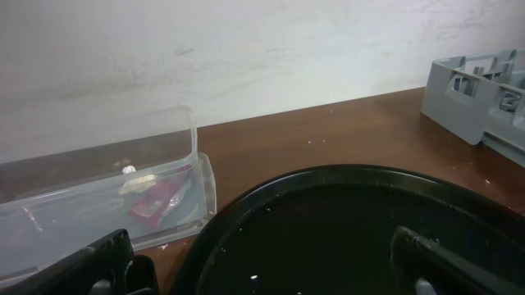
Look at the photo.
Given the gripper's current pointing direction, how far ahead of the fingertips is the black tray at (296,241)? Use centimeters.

About 14.8 cm.

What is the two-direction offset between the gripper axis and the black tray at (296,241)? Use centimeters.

Shift 3.8 cm right and 15.0 cm down.

